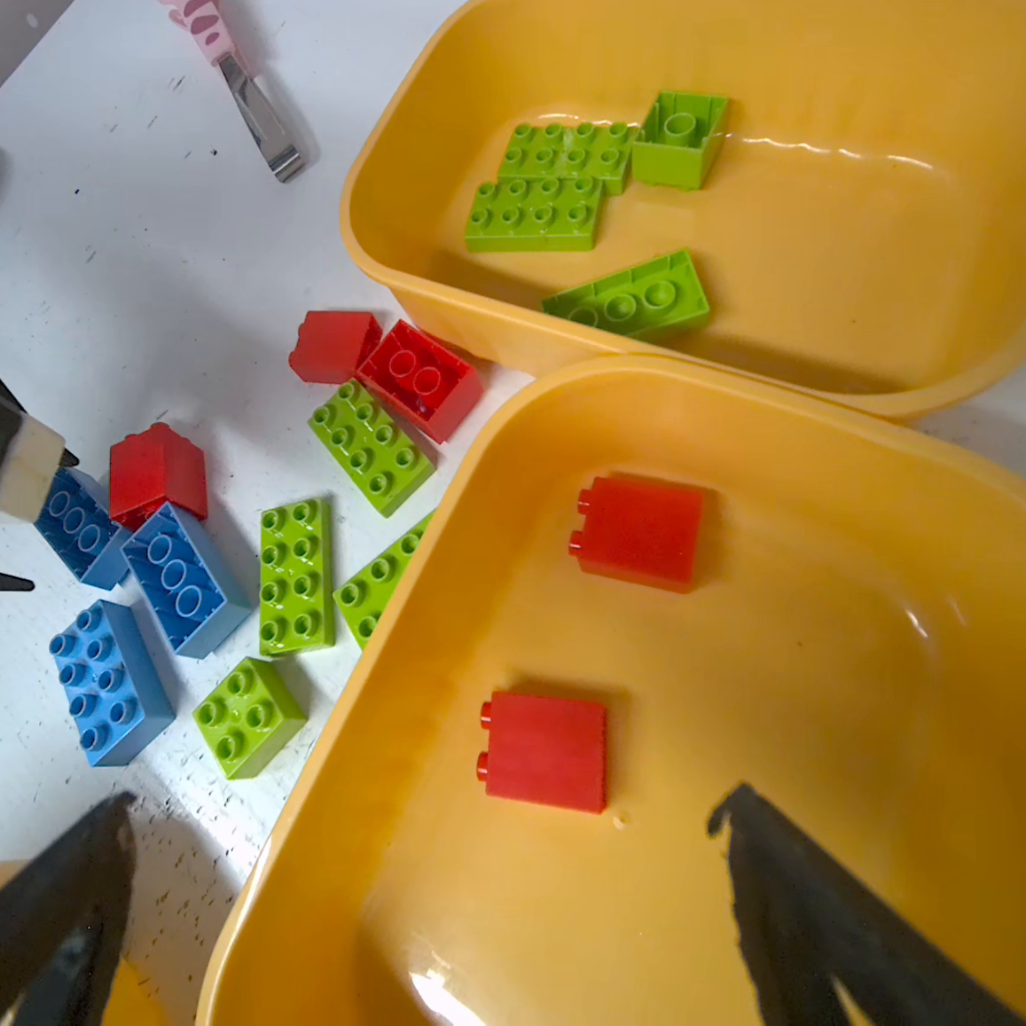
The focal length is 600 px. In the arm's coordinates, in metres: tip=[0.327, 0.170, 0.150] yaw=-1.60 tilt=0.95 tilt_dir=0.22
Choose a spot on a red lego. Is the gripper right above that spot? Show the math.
Red lego: at (544, 762)
Going straight down, the gripper lands at: (541, 803)
Gap right in the picture ≈ 0.002 m
Gap up in the picture ≈ 0.012 m
Picture right, in the arm's axes = (cos(yaw), sin(yaw)) = (cos(-1.60), sin(-1.60)) = (-0.029, -1.000)
Picture up, in the arm's axes = (-sin(yaw), cos(yaw)) = (1.000, -0.029)
Move = gap right × picture right + gap up × picture up = 0.002 × (-0.029, -1.000) + 0.012 × (1.000, -0.029) = (0.012, -0.002) m
New position = tip + move = (0.327, 0.170) + (0.012, -0.002) = (0.339, 0.168) m
Distance to move = √(0.012² + (-0.002)²) = 0.012 m
Lined up (within 0.02 m)? 0.012 < 0.02, so yes
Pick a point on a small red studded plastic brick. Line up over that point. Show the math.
Small red studded plastic brick: at (414, 373)
Going straight down, the gripper lands at: (541, 803)
Gap right in the picture ≈ -0.044 m
Gap up in the picture ≈ 0.163 m
Picture right, in the arm's axes = (cos(yaw), sin(yaw)) = (cos(-1.60), sin(-1.60)) = (-0.029, -1.000)
Picture up, in the arm's axes = (-sin(yaw), cos(yaw)) = (1.000, -0.029)
Move = gap right × picture right + gap up × picture up = -0.044 × (-0.029, -1.000) + 0.163 × (1.000, -0.029) = (0.164, 0.039) m
New position = tip + move = (0.327, 0.170) + (0.164, 0.039) = (0.491, 0.209) m
Distance to move = √(0.164² + 0.039²) = 0.169 m
Already lined up (within 0.02 m)? 0.169 ≥ 0.02, so no
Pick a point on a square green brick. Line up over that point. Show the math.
Square green brick: at (249, 717)
Going straight down, the gripper lands at: (541, 803)
Gap right in the picture ≈ -0.113 m
Gap up in the picture ≈ 0.028 m
Picture right, in the arm's axes = (cos(yaw), sin(yaw)) = (cos(-1.60), sin(-1.60)) = (-0.029, -1.000)
Picture up, in the arm's axes = (-sin(yaw), cos(yaw)) = (1.000, -0.029)
Move = gap right × picture right + gap up × picture up = -0.113 × (-0.029, -1.000) + 0.028 × (1.000, -0.029) = (0.031, 0.112) m
New position = tip + move = (0.327, 0.170) + (0.031, 0.112) = (0.358, 0.282) m
Distance to move = √(0.031² + 0.112²) = 0.116 m
Already lined up (within 0.02 m)? 0.116 ≥ 0.02, so no
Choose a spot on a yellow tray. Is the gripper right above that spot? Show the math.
Yellow tray: at (881, 230)
Going straight down, the gripper lands at: (541, 803)
Gap right in the picture ≈ 0.153 m
Gap up in the picture ≈ 0.198 m
Picture right, in the arm's axes = (cos(yaw), sin(yaw)) = (cos(-1.60), sin(-1.60)) = (-0.029, -1.000)
Picture up, in the arm's axes = (-sin(yaw), cos(yaw)) = (1.000, -0.029)
Move = gap right × picture right + gap up × picture up = 0.153 × (-0.029, -1.000) + 0.198 × (1.000, -0.029) = (0.194, -0.159) m
New position = tip + move = (0.327, 0.170) + (0.194, -0.159) = (0.521, 0.011) m
Distance to move = √(0.194² + (-0.159)²) = 0.251 m
Lined up (within 0.02 m)? 0.251 ≥ 0.02, so no
